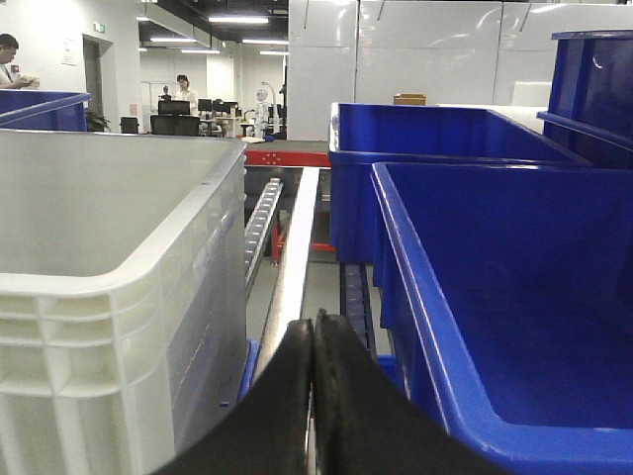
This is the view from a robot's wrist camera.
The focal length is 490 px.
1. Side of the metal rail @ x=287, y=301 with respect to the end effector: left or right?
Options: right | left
left
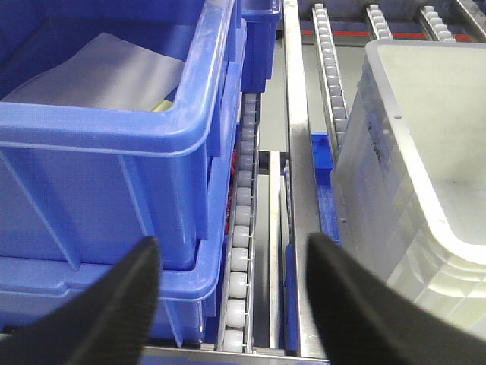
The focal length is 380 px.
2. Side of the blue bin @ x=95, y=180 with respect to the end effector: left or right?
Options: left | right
left
